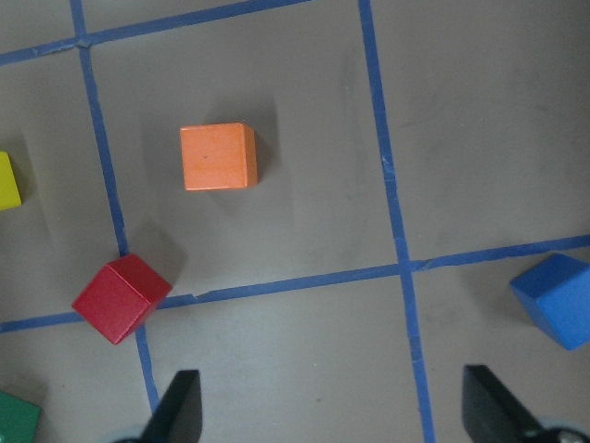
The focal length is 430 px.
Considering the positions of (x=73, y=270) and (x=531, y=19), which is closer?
(x=531, y=19)

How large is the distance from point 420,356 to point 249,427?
17.1 centimetres

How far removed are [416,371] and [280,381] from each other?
0.122m

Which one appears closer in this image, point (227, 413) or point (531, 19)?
point (531, 19)

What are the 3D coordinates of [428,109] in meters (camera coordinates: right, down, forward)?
(0.110, -0.093, 0.357)

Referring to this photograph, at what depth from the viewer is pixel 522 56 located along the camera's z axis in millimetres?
346

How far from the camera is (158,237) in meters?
0.388

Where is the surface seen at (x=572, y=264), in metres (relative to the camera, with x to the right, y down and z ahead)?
(0.214, 0.033, 0.330)

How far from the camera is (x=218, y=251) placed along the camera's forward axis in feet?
1.262

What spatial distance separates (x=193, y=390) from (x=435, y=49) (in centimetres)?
32.4

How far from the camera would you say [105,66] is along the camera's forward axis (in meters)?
0.374

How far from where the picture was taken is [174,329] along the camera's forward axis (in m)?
0.396

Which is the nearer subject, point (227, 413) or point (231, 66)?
point (231, 66)

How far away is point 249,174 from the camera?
1.101 feet

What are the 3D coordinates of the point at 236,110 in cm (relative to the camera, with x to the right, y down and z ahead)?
(-5.0, -9.5, 36.9)

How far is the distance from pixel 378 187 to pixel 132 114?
0.222m

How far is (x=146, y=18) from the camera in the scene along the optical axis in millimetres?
367

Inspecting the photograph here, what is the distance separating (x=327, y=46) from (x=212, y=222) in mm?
178

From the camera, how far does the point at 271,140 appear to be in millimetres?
370

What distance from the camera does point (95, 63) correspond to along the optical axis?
37.4 cm

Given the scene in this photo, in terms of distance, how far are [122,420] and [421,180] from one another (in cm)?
35.4
